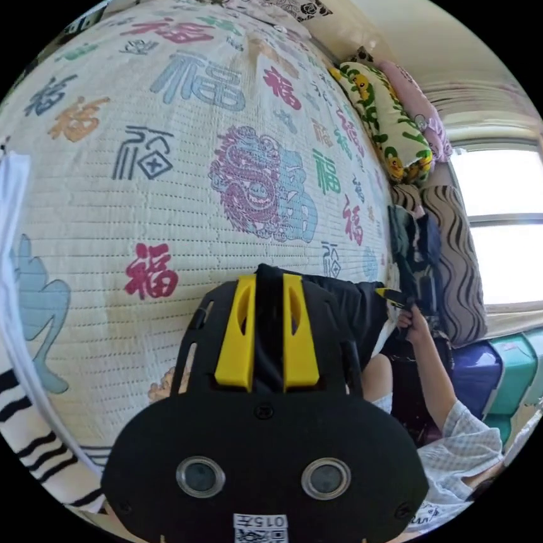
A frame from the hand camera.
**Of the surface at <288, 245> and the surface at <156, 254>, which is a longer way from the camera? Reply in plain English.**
That would be the surface at <288, 245>.

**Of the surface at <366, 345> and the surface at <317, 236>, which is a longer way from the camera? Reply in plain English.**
That would be the surface at <366, 345>.

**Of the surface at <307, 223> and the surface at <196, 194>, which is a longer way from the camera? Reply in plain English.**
That would be the surface at <307, 223>.

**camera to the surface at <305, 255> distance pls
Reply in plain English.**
I'd estimate 10.6 inches.

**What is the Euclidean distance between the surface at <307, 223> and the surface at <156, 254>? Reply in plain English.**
That's roughly 8.7 inches.

